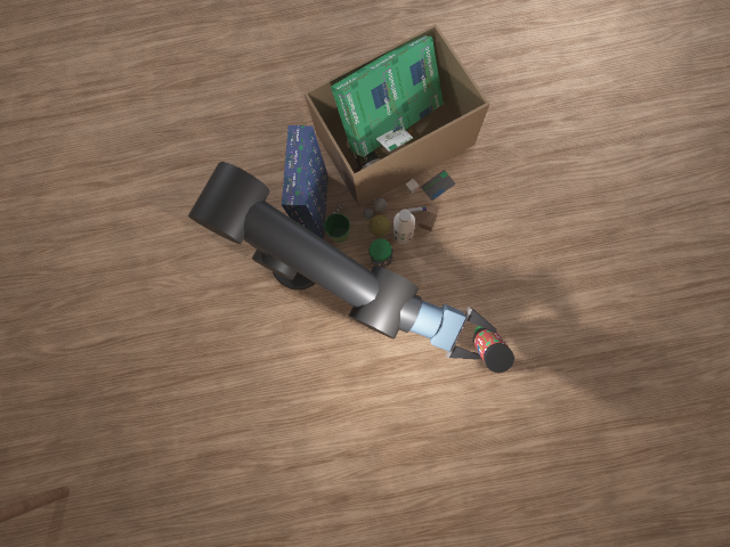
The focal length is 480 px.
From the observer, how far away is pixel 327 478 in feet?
4.067

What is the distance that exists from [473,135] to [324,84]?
42.2 cm

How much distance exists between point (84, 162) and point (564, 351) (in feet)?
4.823

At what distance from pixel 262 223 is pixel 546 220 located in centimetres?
81.9

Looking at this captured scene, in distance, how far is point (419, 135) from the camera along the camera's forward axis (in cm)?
140.7

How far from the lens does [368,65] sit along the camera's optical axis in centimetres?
120.5

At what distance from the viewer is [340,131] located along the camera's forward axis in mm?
1422

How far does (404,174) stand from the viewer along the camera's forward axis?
1324 millimetres

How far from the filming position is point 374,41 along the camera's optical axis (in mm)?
1478

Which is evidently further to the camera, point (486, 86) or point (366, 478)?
point (486, 86)

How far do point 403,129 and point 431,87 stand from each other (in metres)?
0.141

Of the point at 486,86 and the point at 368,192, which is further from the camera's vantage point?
the point at 486,86

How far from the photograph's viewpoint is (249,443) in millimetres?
1266

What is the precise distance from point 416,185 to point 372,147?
0.172m

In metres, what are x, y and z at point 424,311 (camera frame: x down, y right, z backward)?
(0.079, 0.125, -1.008)

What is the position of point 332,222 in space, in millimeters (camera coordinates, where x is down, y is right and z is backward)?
(-140, -88, -1324)

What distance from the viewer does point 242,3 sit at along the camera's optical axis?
5.011ft

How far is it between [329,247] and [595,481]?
0.894m

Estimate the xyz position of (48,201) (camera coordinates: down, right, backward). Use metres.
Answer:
(-0.214, -0.930, -1.429)

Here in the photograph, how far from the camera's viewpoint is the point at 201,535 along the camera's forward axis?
1229mm
